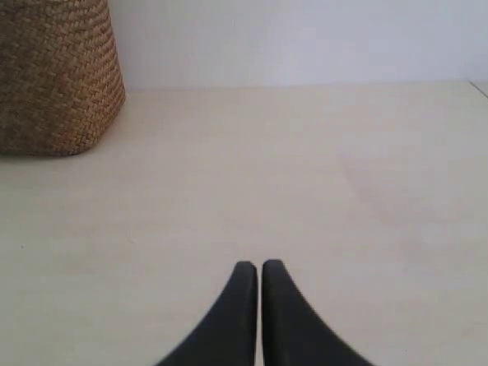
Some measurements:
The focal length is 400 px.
In its own frame, the gripper should go toward the wicker basket at <58, 78> by 21.2 centimetres left and 2.0 centimetres up.
In the pointing direction, the distance still to close between the jaws and the wicker basket at <58, 78> is 34.5 centimetres.
